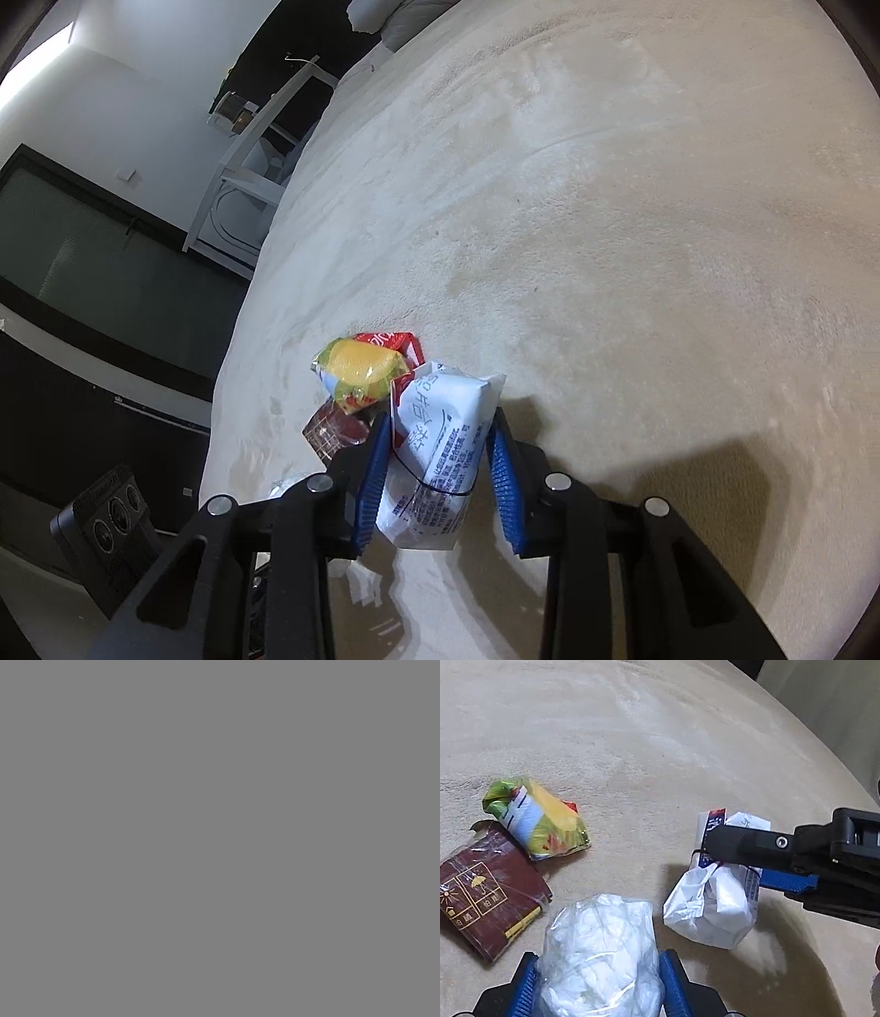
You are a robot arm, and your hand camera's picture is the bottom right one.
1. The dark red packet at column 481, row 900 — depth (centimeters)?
12.9 cm
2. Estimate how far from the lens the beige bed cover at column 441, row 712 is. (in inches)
8.6 in
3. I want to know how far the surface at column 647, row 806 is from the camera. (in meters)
0.244 m
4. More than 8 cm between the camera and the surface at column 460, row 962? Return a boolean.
true
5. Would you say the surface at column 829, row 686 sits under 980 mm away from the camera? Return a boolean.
false
